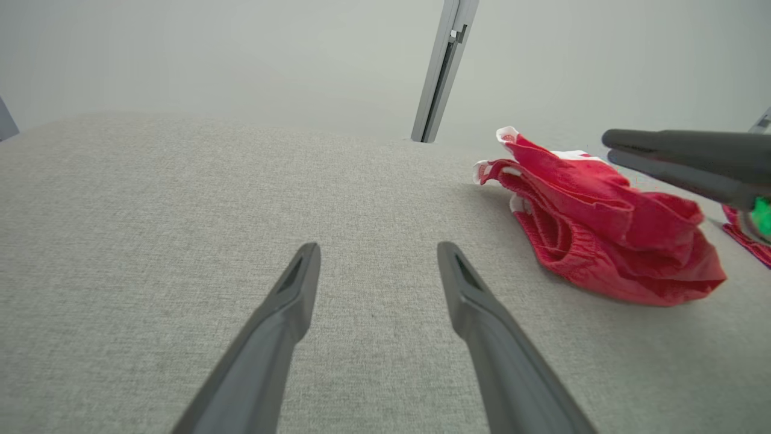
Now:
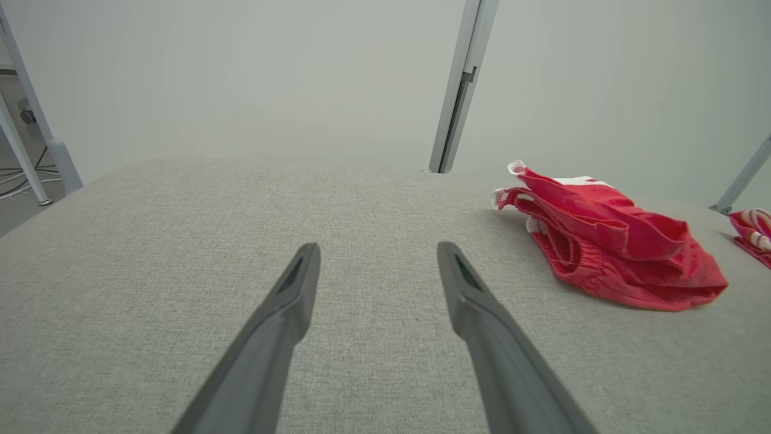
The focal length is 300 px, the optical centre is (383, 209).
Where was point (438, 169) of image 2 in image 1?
[421, 137]
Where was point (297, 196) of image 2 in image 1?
[247, 161]
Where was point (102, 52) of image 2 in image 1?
out of view
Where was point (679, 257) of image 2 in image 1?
[680, 246]
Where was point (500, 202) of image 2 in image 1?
[482, 176]
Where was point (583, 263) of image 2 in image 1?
[573, 250]
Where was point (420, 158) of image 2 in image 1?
[401, 123]
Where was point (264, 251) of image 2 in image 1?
[193, 226]
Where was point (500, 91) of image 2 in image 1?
[491, 55]
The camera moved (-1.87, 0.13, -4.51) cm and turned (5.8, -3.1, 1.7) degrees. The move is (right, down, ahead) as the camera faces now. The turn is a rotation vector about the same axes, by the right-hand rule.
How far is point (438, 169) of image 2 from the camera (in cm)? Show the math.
Match in image 1: (421, 137)
Lens distortion: small
With the camera's turn undone = (421, 137) rotated by (-5.8, 3.1, -1.7) degrees = (435, 167)
Shift in x = 435 − 438 = -3 px, too small to triangulate
Estimated depth ≈ 83.3 cm
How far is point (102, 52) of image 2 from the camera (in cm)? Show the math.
Match in image 1: out of view, so can't triangulate
Estimated depth ≈ 61.7 cm
